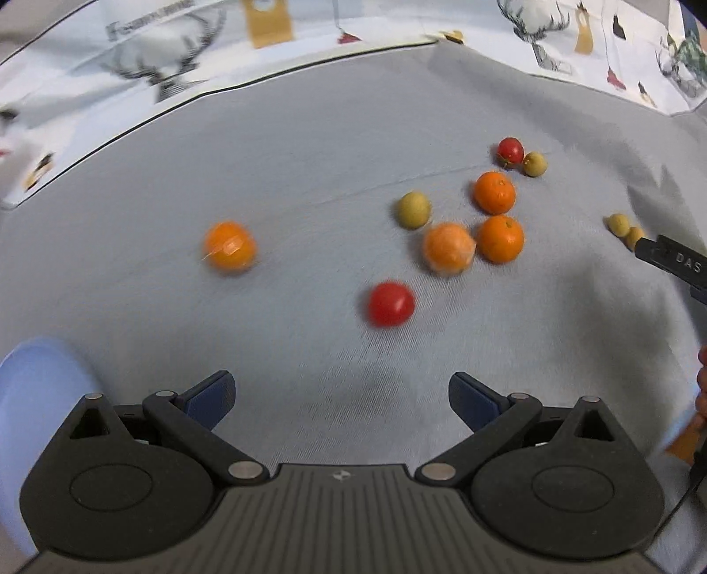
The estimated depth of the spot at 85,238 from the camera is 25 cm.
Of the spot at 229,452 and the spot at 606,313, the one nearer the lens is the spot at 229,452.
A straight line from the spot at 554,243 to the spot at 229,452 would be 30 cm long.
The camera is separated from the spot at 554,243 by 26 cm.
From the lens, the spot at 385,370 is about 21 cm away.
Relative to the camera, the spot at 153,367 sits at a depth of 21 cm.
